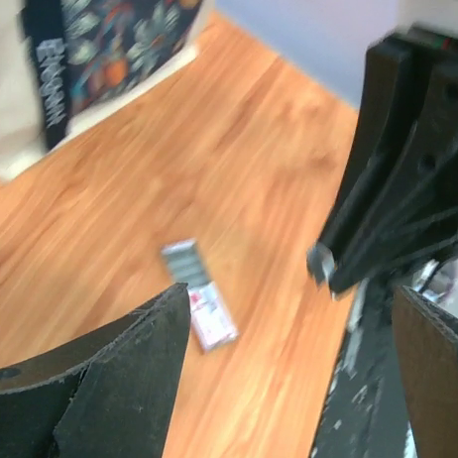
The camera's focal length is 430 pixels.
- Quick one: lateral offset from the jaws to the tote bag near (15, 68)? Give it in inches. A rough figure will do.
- left: 9 in
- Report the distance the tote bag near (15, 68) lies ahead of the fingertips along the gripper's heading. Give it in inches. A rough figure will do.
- 10 in
